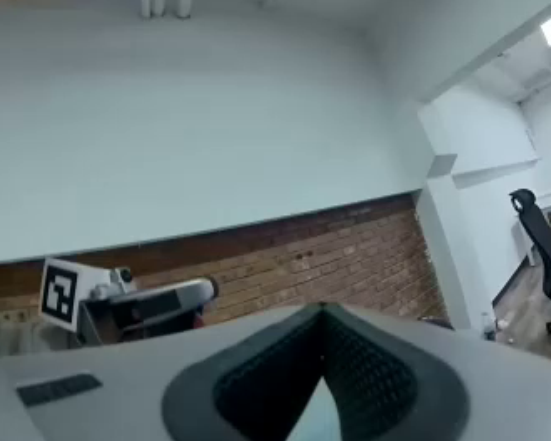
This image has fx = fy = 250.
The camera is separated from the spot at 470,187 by 2391 mm.
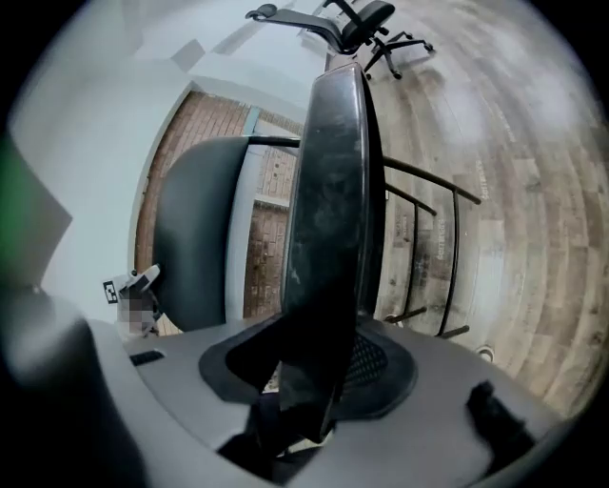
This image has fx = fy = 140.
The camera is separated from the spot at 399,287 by 622 mm.
